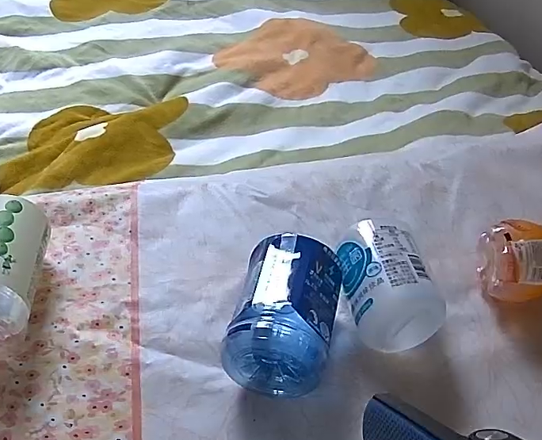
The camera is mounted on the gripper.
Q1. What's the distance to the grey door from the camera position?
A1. I can't spot any grey door.

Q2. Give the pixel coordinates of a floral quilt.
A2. <106, 73>

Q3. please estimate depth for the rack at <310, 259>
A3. I can't tell, because I don't see any rack.

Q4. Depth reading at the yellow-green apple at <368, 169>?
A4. There isn't a yellow-green apple in this view.

